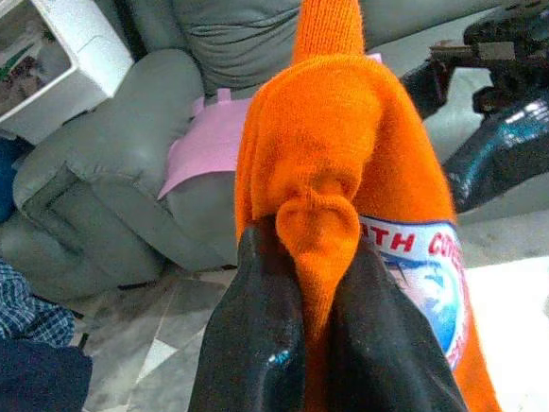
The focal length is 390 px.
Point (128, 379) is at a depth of 105.7 centimeters.
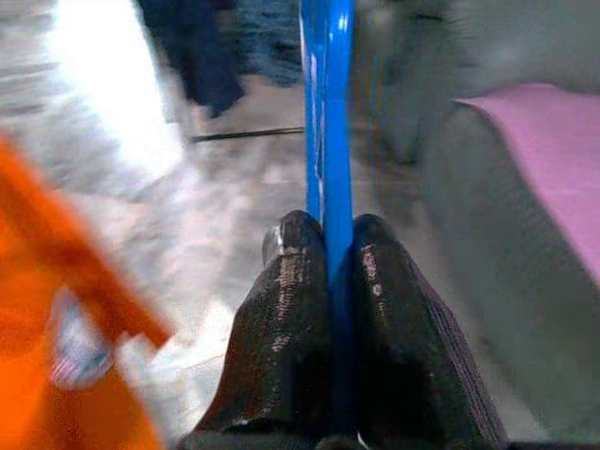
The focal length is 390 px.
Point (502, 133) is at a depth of 64.1 centimeters.
